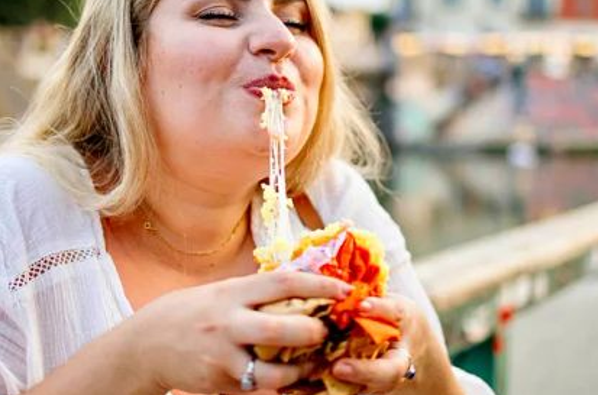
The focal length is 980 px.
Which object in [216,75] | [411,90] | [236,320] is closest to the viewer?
[236,320]

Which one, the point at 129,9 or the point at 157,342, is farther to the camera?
the point at 129,9

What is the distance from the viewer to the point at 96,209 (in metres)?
1.28

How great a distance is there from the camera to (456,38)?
4919 cm

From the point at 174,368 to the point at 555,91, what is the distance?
4508 cm

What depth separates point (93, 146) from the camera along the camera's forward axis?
1411mm

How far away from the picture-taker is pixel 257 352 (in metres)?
0.99

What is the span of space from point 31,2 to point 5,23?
1.27 metres

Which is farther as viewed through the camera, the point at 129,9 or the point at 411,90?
the point at 411,90

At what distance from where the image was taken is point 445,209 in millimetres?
21949

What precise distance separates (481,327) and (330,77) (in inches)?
34.9

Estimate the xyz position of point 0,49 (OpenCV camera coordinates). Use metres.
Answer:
(-9.53, -4.73, 30.85)

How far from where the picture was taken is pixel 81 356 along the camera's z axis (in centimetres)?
110

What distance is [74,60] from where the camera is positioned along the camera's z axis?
4.65 feet

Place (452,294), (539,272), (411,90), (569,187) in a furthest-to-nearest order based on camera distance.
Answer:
1. (411,90)
2. (569,187)
3. (539,272)
4. (452,294)

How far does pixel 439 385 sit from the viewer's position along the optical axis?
138 centimetres

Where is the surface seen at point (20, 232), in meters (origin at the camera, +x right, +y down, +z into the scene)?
(-0.35, 0.04, 1.20)

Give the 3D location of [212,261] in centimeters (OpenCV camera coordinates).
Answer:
(-13, 10, 146)

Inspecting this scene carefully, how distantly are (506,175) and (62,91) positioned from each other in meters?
30.9

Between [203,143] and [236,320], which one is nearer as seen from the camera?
[236,320]

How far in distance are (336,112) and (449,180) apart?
28.2 m

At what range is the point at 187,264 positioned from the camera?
4.65 ft

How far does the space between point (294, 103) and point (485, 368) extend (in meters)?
1.17
